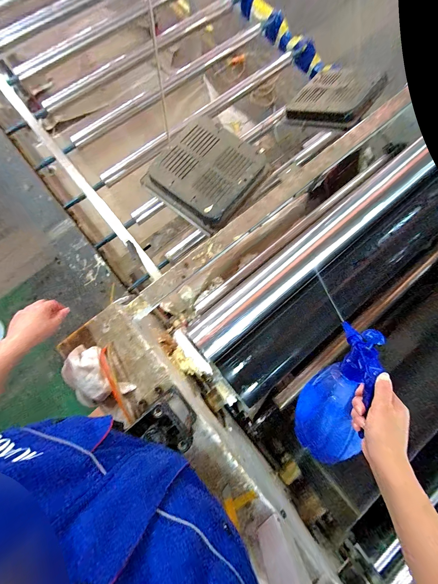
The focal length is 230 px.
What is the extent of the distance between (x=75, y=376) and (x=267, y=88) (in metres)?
2.529

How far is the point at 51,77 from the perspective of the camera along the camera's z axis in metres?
1.906

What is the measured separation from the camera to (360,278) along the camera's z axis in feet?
2.836

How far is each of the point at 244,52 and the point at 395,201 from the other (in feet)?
6.463

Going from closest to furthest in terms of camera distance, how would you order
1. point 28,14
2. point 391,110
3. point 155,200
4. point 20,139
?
point 391,110 < point 155,200 < point 28,14 < point 20,139

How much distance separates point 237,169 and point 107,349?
1.989 feet

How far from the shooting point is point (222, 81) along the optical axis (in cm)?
210.3

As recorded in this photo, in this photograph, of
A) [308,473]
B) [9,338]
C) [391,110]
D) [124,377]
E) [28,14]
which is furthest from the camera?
[28,14]

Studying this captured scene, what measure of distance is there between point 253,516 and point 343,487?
42.9 centimetres

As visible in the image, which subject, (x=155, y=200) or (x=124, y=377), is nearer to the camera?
(x=124, y=377)

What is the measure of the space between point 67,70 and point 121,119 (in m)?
1.317

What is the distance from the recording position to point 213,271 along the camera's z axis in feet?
3.934

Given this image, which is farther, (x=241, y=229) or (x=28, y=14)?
(x=28, y=14)

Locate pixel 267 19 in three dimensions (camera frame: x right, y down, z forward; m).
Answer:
(0.263, -1.473, 1.257)

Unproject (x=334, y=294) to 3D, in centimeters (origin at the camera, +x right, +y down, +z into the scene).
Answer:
(41.7, 0.8, 84.2)

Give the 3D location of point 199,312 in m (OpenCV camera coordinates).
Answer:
(-0.083, 0.085, 0.981)

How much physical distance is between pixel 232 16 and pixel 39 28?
106.1 cm

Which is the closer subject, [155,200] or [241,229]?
[241,229]

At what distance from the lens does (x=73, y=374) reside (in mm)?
500

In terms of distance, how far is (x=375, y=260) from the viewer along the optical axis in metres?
0.873

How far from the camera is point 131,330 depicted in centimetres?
59.6

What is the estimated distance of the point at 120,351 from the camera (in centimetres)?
58.2

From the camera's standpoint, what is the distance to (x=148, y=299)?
627 millimetres
